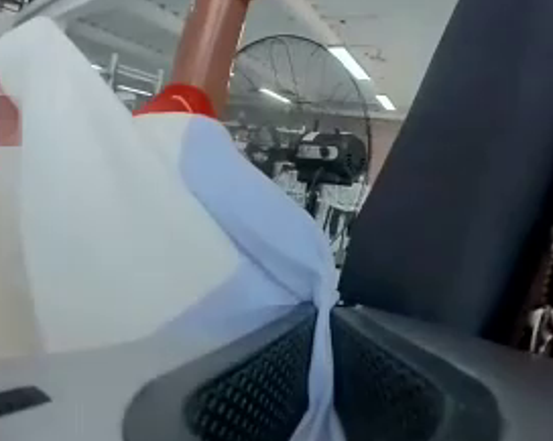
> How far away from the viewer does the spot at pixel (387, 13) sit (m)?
Around 2.426m.
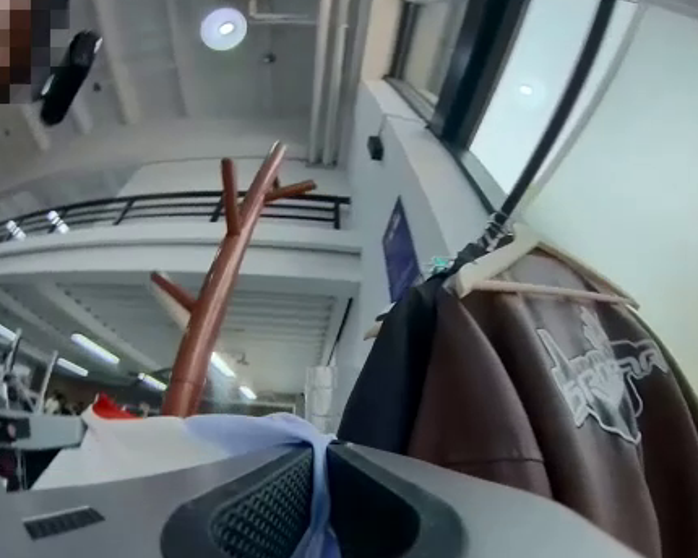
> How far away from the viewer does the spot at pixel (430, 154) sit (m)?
Around 1.121m.
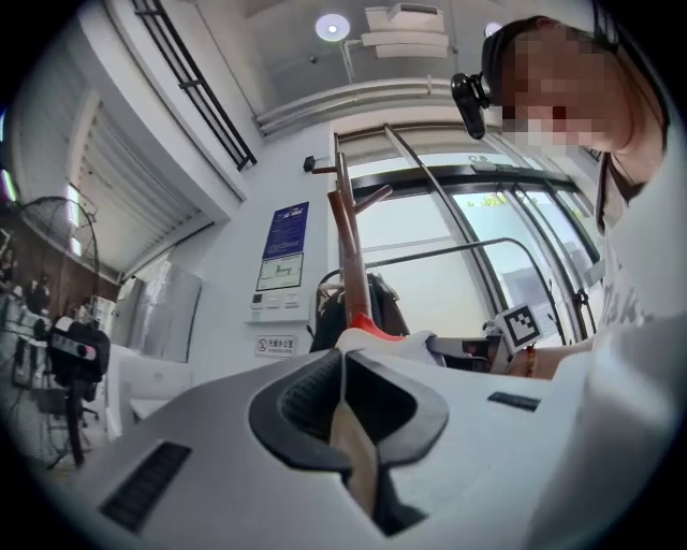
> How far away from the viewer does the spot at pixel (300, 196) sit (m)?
Around 1.210m.
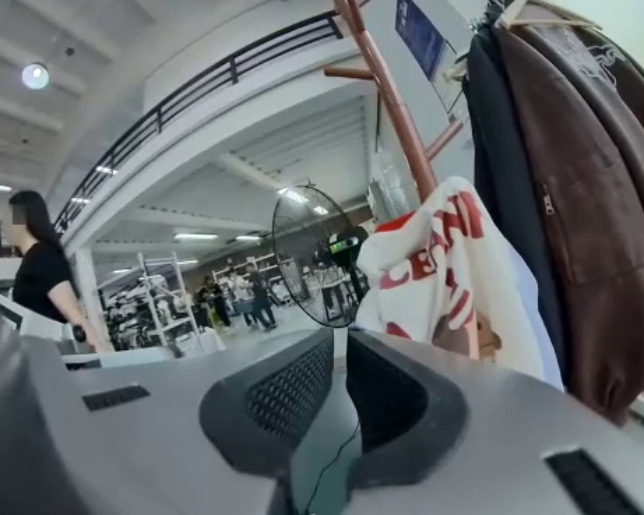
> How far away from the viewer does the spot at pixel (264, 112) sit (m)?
Around 1.607m.
